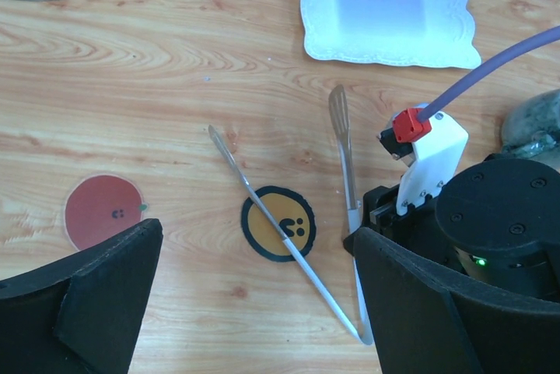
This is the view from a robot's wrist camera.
Question: Turn this picture upside down. Is the red sticker seen at (103, 211) then on the right or left of the yellow sticker seen at (262, 231)?
Answer: right

Question: Suppose an object were set at the exact midpoint of the red sticker seen at (103, 211) and the yellow sticker seen at (262, 231). Would it show up right of the red sticker seen at (103, 211) in the image?
Answer: yes

